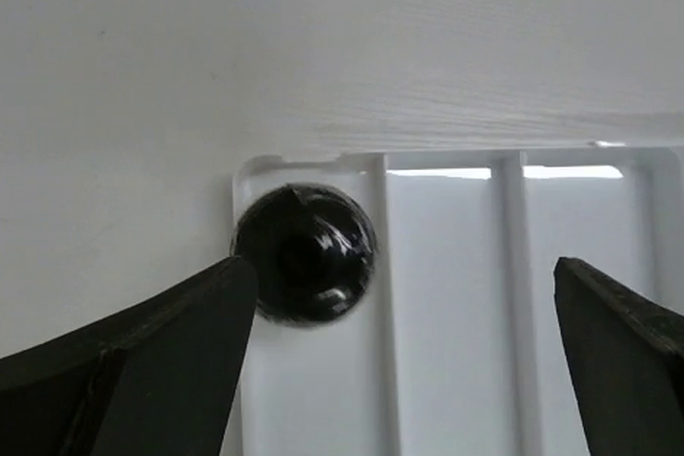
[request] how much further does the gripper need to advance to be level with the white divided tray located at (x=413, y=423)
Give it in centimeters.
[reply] 2.9
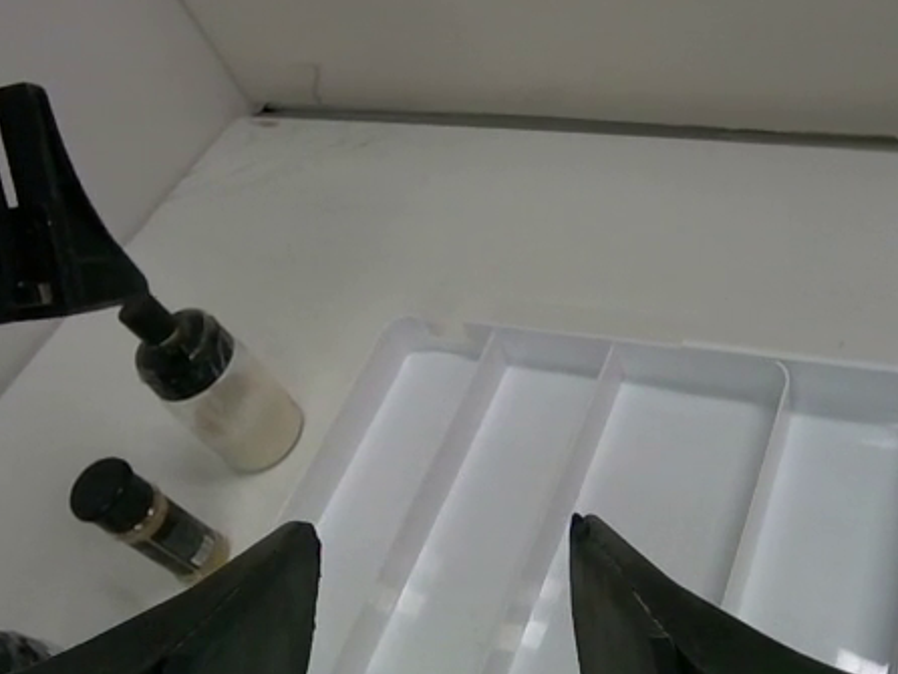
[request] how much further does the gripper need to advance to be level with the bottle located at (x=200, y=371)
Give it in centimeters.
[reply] 25.5
